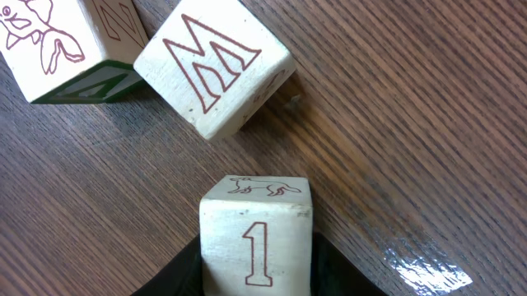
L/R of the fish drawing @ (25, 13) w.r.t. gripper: left
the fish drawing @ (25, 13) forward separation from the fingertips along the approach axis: 0.3 inches
